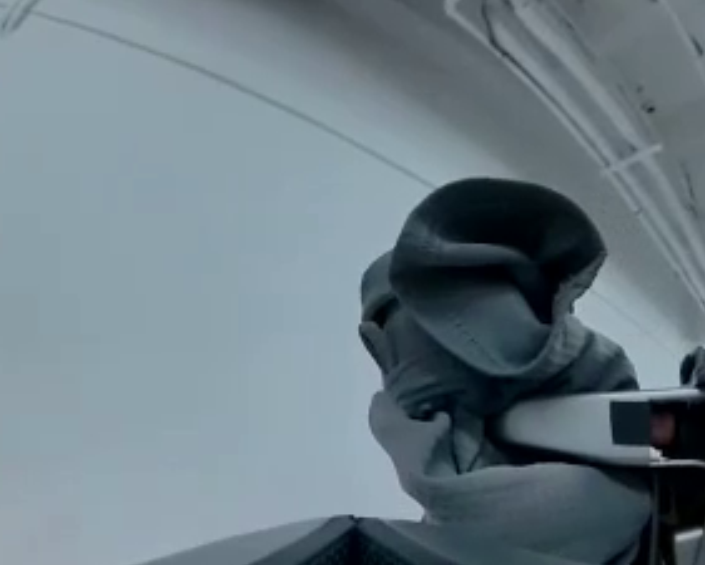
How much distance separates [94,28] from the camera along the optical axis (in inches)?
37.20

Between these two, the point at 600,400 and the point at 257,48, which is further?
the point at 257,48

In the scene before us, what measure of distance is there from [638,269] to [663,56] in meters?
1.846

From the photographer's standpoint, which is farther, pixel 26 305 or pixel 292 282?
pixel 292 282

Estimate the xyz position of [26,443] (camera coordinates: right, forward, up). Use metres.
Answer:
(-0.634, 0.557, -0.291)

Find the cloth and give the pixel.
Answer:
[498,357]

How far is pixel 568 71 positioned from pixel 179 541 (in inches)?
92.53

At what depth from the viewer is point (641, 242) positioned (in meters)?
3.371

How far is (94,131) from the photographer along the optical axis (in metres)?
0.852

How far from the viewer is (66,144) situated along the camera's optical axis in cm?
80.2

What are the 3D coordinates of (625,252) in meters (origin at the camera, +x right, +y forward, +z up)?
(2.402, 2.937, 0.321)

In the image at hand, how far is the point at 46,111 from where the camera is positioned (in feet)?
2.607

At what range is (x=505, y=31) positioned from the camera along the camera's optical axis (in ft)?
4.968

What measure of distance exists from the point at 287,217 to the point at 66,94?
0.702 meters

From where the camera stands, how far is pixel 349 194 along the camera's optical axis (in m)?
1.259

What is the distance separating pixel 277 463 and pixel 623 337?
2552 mm

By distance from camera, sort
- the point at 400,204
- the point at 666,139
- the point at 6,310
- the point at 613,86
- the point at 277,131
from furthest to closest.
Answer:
the point at 666,139
the point at 613,86
the point at 400,204
the point at 277,131
the point at 6,310

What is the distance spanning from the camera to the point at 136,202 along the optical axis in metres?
0.858
